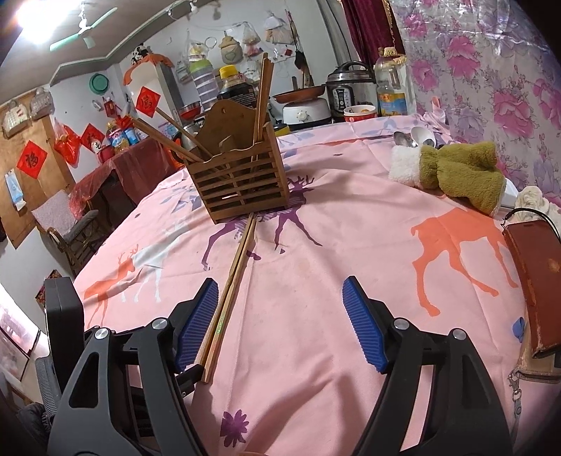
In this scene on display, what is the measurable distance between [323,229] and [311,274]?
0.244 feet

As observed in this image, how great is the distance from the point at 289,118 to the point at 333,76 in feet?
1.008

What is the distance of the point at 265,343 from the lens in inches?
6.77

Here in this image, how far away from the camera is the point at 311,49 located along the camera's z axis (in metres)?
1.667

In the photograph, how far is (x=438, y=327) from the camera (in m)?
0.129

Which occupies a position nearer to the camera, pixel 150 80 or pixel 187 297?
pixel 187 297

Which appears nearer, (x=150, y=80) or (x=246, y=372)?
(x=246, y=372)

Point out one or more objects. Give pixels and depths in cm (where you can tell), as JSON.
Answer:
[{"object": "chopsticks", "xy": [231, 291], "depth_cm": 23.1}, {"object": "brown case", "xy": [536, 277]}, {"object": "holder", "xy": [242, 186], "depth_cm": 33.5}]

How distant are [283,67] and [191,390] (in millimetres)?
2640

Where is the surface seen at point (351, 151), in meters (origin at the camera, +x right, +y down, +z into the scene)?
(0.166, -0.172, 0.468)

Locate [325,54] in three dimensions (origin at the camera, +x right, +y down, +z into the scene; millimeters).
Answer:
(457, -1753, 1678)

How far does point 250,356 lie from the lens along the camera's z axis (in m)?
0.164

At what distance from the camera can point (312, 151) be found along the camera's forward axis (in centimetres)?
52.1

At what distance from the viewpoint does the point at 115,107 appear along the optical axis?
6.728 feet

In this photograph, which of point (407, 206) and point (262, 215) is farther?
point (262, 215)

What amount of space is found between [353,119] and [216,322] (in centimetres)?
69.8

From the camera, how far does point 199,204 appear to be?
46.0cm

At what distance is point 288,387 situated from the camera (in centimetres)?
13.2
